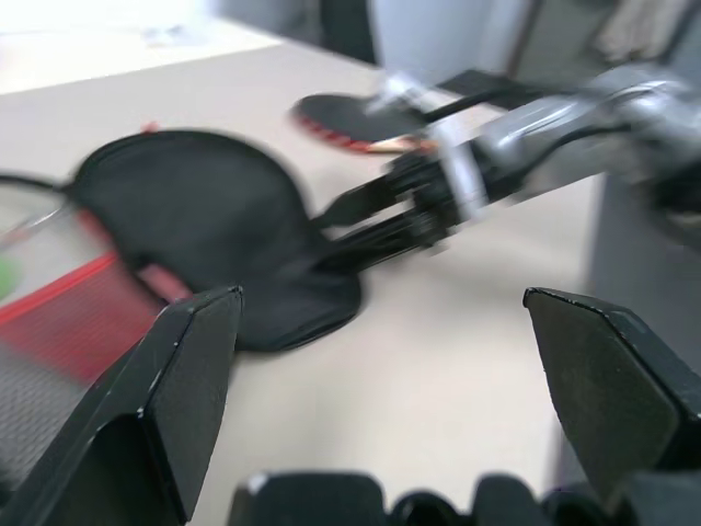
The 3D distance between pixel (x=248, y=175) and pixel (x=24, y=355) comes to 0.22 metres.
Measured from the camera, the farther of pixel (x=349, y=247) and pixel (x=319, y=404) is pixel (x=349, y=247).
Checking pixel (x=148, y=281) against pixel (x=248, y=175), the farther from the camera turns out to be pixel (x=248, y=175).
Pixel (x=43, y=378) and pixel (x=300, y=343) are 0.13 metres apart.
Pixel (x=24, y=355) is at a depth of 0.22 metres.
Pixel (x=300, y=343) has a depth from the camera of 0.26 metres.
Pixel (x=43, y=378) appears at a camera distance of 0.21 metres.
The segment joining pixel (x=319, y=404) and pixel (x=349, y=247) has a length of 0.12 metres.
